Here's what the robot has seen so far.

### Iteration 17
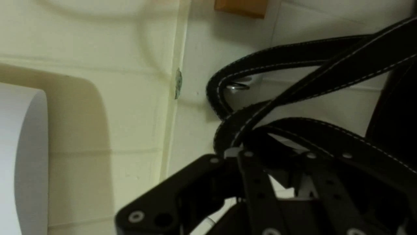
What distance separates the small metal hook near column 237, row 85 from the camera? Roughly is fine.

0.24 metres.

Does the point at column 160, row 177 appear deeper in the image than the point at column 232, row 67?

Yep.

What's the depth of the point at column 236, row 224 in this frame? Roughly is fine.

0.08 metres.


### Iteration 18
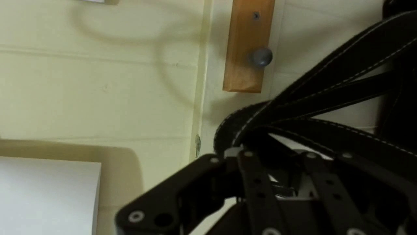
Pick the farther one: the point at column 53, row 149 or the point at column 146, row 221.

The point at column 53, row 149.

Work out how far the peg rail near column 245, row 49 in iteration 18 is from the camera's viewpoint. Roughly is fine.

0.25 metres.

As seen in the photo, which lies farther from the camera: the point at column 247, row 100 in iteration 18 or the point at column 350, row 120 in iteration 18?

The point at column 350, row 120 in iteration 18.

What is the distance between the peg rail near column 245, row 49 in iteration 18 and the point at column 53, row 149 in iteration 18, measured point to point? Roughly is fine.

0.22 metres.

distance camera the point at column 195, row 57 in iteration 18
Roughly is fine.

0.27 metres.

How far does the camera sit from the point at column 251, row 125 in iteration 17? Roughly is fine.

0.16 metres.

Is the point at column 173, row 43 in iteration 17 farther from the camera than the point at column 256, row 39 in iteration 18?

Nope.

